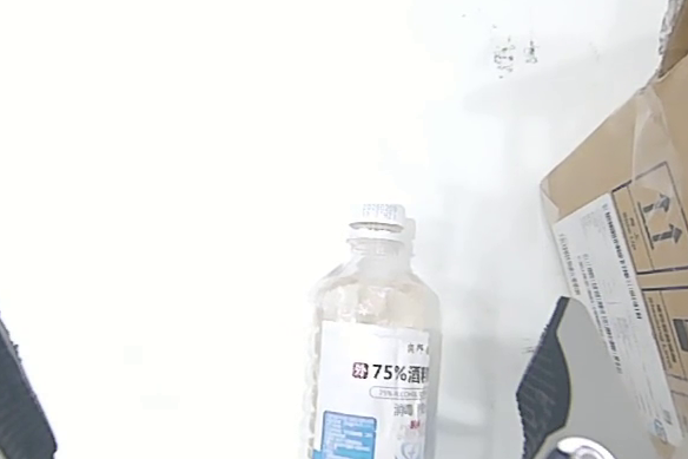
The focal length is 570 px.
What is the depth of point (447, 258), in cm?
32.5
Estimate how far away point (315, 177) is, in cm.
34.4
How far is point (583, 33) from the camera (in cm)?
31.3
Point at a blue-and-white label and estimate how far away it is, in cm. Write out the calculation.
Pixel: (374, 372)
Endpoints: (315, 415), (426, 425)
Size in the image = √((426 − 315)² + (425 − 415)²) = 111 px
Physical size ≈ 5.4 cm
Distance = focal length × physical size ÷ size in the image = 570 × 5.4 ÷ 111 = 27.7 cm
